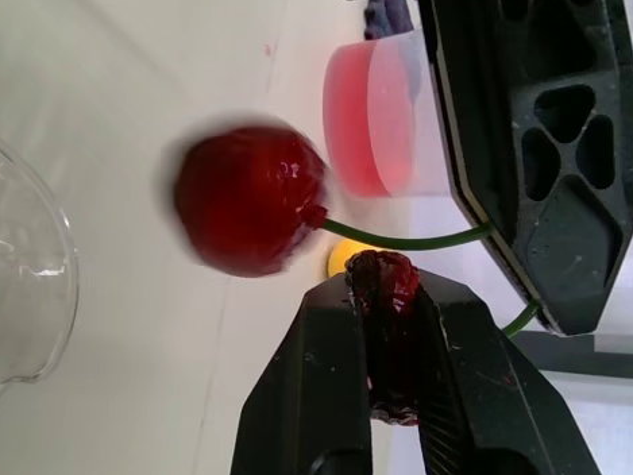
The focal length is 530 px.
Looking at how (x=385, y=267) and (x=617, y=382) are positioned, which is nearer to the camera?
(x=385, y=267)

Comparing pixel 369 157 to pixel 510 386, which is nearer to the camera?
pixel 510 386

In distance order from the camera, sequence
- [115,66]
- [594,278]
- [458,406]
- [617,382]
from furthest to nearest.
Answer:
1. [617,382]
2. [115,66]
3. [594,278]
4. [458,406]

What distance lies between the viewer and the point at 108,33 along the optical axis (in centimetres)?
26.7

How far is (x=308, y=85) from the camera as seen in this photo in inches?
18.32

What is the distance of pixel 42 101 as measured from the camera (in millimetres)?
235

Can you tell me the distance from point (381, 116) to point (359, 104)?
0.023 m

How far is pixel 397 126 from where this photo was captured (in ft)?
1.514

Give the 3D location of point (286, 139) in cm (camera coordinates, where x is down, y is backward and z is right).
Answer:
(-1.8, -9.7, -0.5)

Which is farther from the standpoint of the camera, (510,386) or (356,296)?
(356,296)

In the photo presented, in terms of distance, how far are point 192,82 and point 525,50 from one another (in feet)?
0.892

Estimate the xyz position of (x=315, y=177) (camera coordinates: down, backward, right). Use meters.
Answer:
(-0.011, -0.099, 0.000)

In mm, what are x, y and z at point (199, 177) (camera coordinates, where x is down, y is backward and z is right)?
(-11, -98, -21)

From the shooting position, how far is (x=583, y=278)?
81mm

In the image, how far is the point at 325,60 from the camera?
496 mm

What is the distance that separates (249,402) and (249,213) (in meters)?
0.039

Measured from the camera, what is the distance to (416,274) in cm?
8.3

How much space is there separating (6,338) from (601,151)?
223mm

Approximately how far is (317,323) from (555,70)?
52 mm

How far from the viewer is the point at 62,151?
0.242m

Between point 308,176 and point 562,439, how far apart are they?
0.196 ft

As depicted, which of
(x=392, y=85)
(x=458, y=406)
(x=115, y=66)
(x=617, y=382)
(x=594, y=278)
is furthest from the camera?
(x=617, y=382)

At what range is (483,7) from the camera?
8.2 cm
